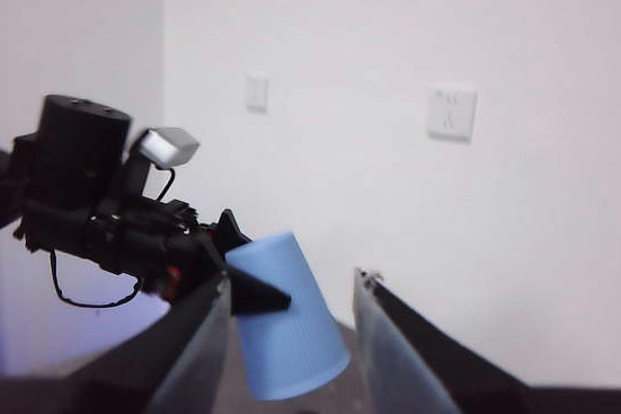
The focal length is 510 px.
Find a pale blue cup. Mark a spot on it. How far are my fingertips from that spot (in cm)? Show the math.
Where the fingertips would meet: pixel (300, 284), depth ≈ 13.4 cm
Pale blue cup: pixel (295, 352), depth ≈ 36.0 cm
Ahead = object depth − fingertip depth = 36.0 − 13.4 = 22.6 cm
Right of the fingertips ≈ -0.3 cm
Down from the fingertips ≈ 9.1 cm
Total distance = √(ahead² + right² + down²) = √(22.6² + (-0.3)² + 9.1²) = 24.4 cm
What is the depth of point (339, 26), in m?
1.035
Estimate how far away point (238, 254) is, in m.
0.382
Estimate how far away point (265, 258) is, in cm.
37.6
